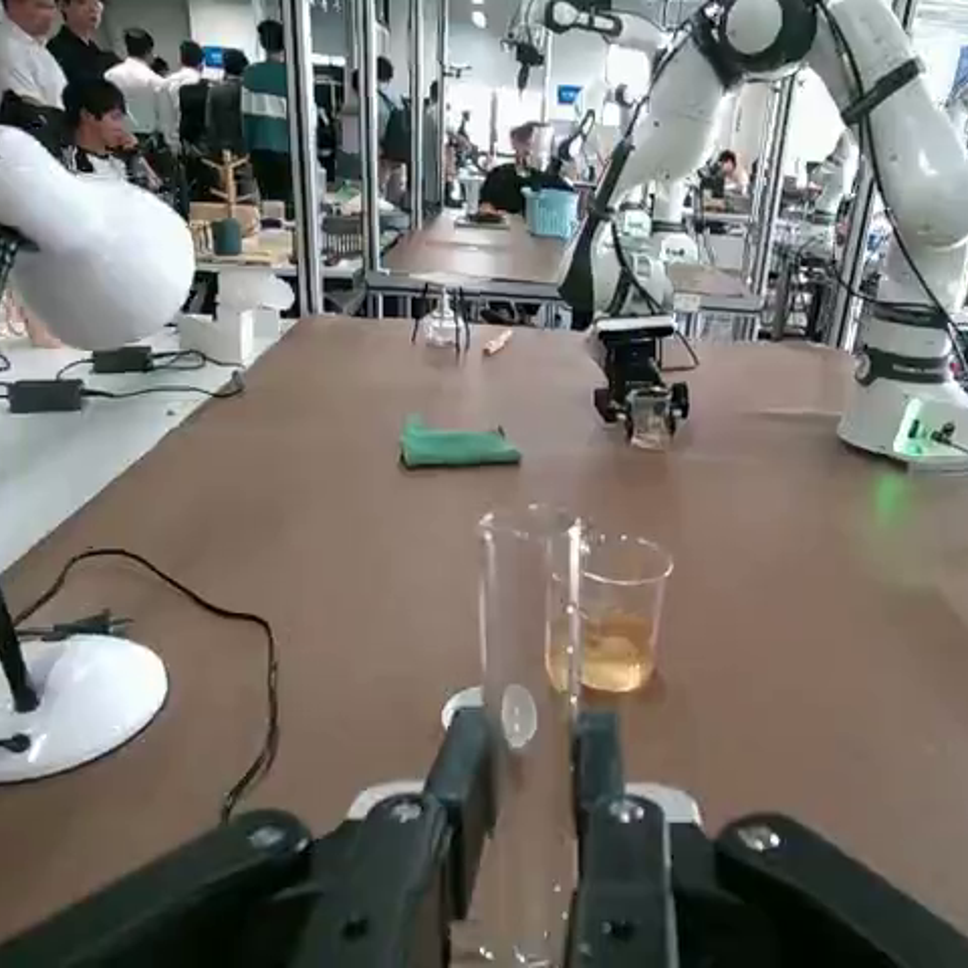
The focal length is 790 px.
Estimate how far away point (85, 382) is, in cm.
118.7
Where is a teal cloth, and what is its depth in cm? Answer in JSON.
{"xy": [426, 444], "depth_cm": 99.2}
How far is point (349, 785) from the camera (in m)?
0.485
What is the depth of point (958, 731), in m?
0.577
